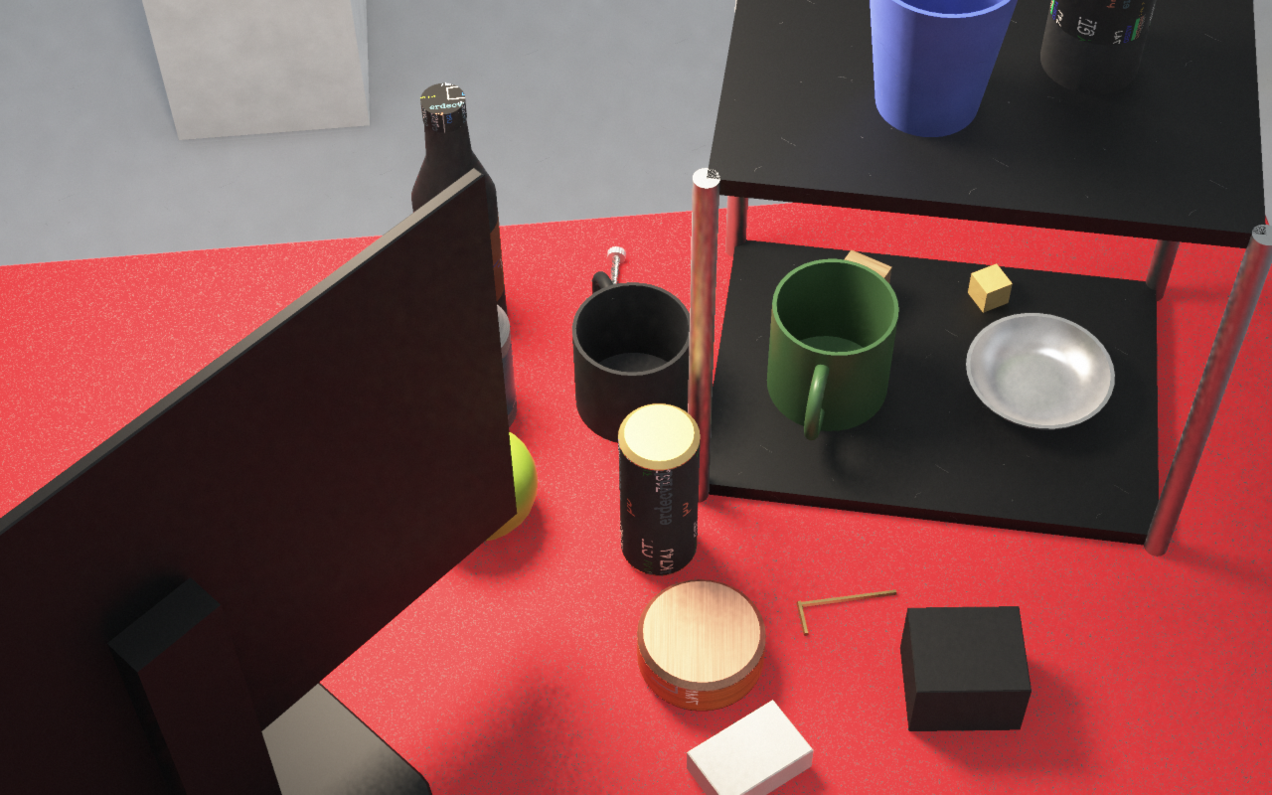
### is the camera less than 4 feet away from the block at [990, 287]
Nope.

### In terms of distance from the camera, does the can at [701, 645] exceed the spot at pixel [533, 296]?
Nope.

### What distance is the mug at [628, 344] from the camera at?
Roughly 4.9 feet from the viewpoint.

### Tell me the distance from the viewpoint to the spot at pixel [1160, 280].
5.0 feet from the camera.

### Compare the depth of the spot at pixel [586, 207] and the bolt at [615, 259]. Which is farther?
The farther one is the spot at pixel [586, 207].

